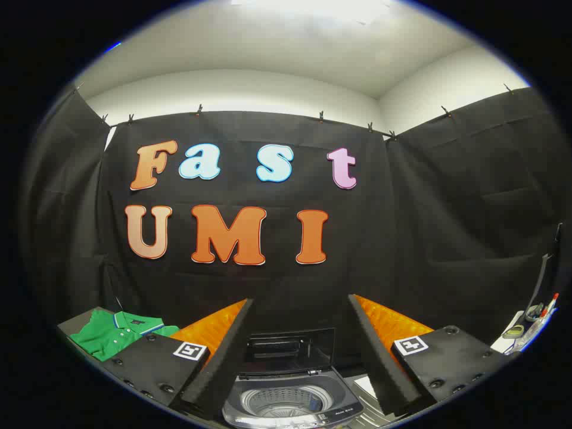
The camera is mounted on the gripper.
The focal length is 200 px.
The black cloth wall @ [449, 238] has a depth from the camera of 76.8 cm.
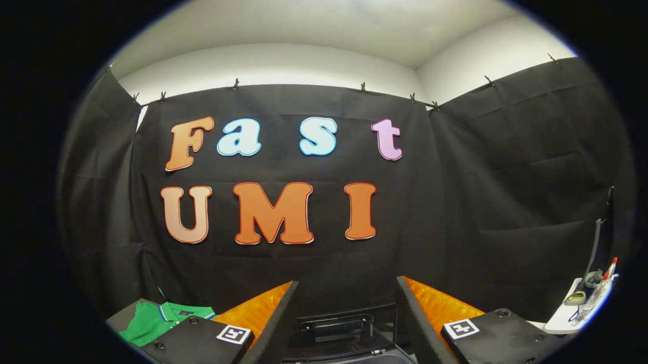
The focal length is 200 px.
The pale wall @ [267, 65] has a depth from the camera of 157.4 cm.
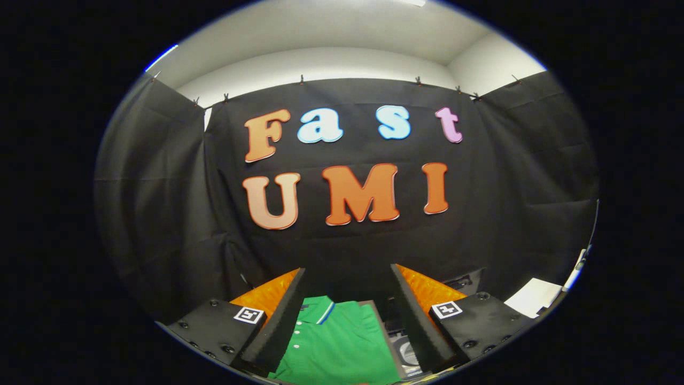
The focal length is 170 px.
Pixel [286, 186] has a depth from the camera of 90.0 cm.
